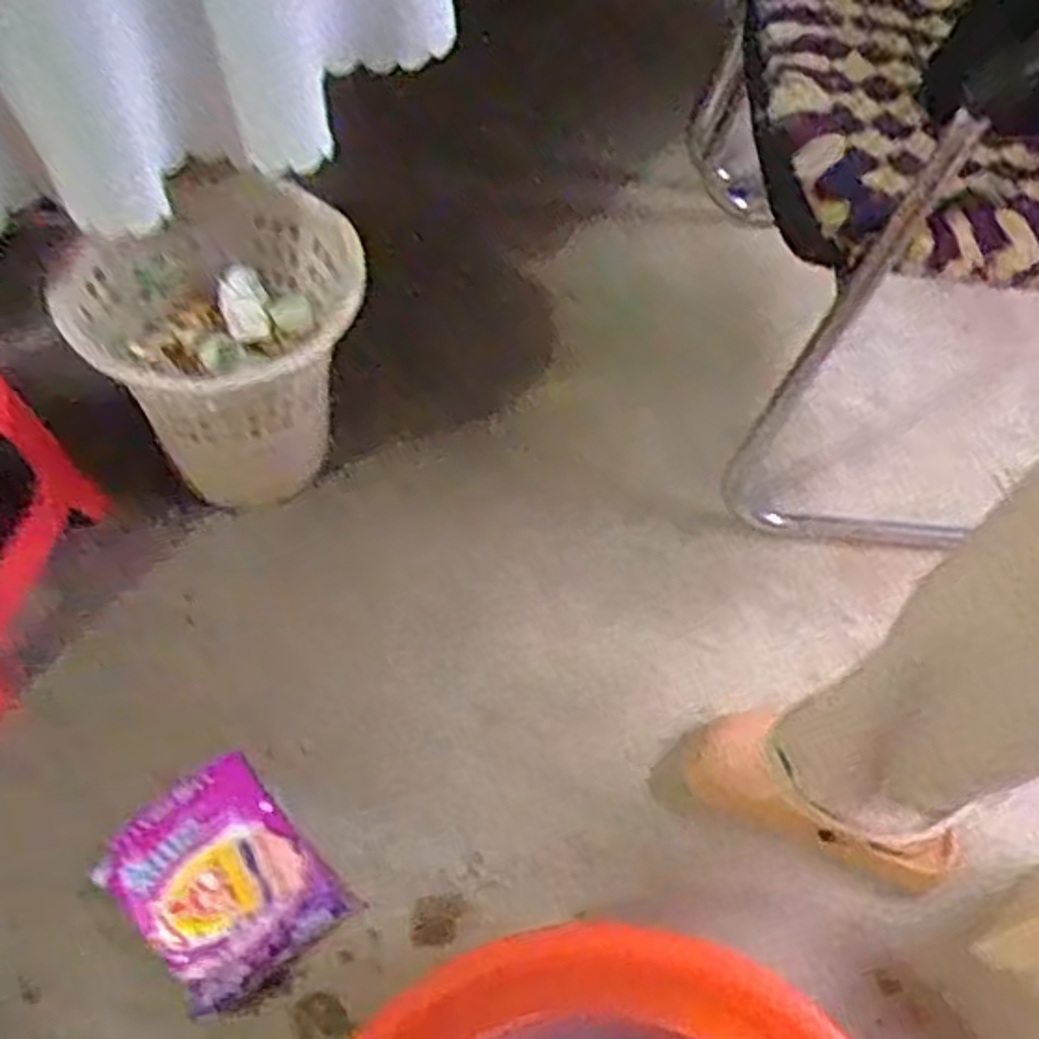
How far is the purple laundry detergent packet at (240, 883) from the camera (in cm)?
96.5
